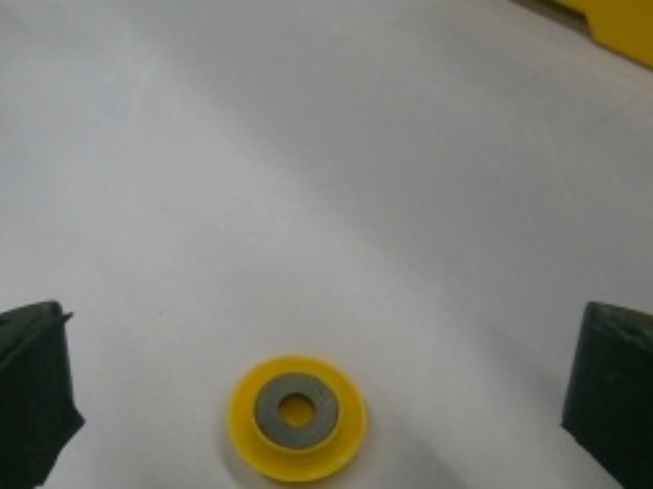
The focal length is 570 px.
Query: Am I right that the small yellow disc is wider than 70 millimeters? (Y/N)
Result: N
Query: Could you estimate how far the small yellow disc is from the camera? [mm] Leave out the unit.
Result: 116
